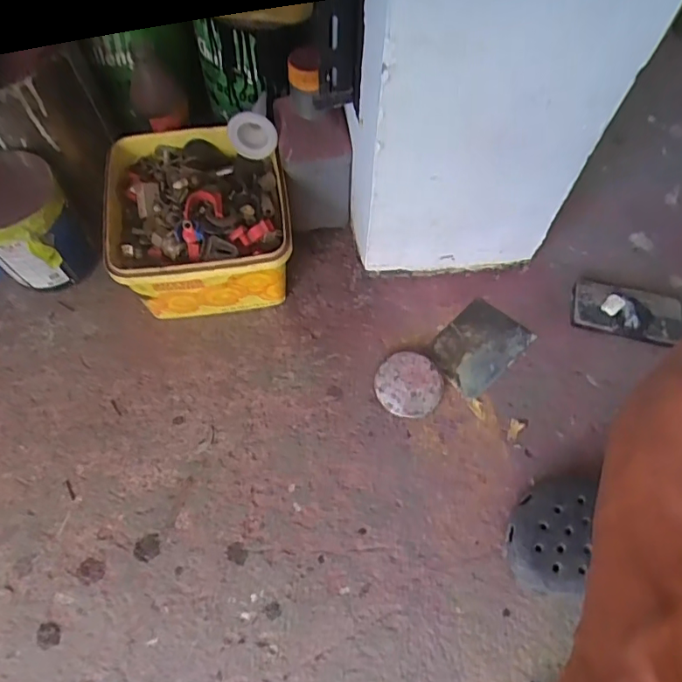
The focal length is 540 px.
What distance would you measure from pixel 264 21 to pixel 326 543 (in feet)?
1.897

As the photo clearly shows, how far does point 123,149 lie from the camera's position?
0.638 m

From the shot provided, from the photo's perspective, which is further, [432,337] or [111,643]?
[432,337]

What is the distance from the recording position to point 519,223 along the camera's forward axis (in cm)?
61.6

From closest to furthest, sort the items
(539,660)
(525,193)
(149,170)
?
(539,660)
(525,193)
(149,170)

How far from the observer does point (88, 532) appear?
56.0 centimetres

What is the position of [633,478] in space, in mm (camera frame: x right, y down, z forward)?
(165, 78, 302)

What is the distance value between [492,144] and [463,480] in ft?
1.134

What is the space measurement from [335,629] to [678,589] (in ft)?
1.162

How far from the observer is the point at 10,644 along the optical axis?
51.8 cm

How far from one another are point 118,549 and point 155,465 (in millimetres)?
90

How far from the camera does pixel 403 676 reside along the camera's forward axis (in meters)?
0.509

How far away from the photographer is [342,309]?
67.3 cm

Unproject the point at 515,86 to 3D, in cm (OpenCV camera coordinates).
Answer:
(13.2, -19.2, 40.5)

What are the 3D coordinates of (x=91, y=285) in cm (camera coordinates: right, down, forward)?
(-32.3, -7.2, 69.5)

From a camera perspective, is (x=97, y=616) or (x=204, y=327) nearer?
(x=97, y=616)

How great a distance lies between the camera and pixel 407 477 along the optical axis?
587mm

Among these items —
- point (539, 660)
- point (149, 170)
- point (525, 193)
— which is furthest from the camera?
point (149, 170)

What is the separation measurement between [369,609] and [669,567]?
1.104 ft

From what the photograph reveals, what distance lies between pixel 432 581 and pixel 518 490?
134mm

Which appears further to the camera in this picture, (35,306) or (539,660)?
(35,306)

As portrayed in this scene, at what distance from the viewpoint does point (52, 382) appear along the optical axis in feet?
2.078

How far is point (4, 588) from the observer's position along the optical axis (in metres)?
0.539
